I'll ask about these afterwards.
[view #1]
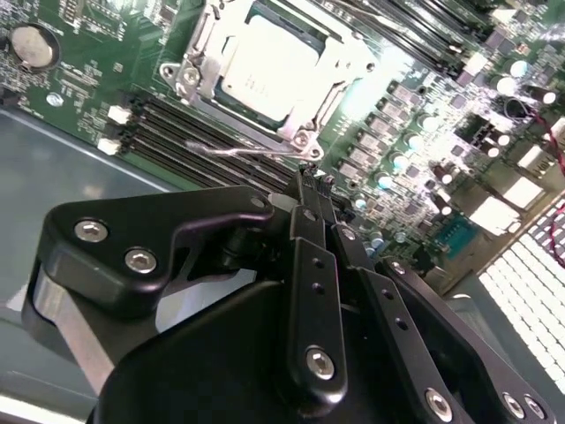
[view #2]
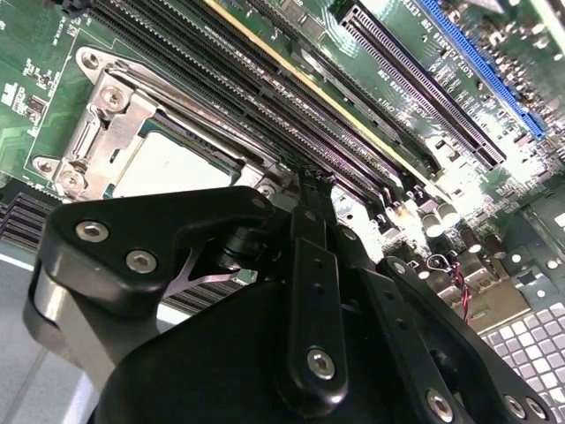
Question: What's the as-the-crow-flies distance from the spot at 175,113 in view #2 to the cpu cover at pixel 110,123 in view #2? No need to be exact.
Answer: 1 inch.

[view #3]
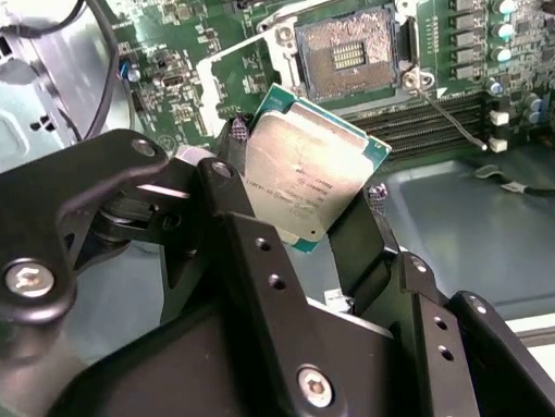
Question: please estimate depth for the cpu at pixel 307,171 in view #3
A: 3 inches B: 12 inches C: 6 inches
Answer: C

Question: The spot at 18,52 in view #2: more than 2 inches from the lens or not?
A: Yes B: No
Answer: A

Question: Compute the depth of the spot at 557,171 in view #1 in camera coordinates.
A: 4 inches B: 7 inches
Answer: B

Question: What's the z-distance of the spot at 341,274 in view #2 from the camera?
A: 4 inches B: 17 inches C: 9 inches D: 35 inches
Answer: A

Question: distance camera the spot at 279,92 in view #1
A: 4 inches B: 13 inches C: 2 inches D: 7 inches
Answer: D

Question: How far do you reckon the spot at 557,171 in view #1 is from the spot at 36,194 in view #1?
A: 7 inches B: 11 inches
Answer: B

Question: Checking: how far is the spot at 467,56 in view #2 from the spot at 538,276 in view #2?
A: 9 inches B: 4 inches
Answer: B

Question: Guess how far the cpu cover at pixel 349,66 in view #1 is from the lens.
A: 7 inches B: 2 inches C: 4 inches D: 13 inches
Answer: A

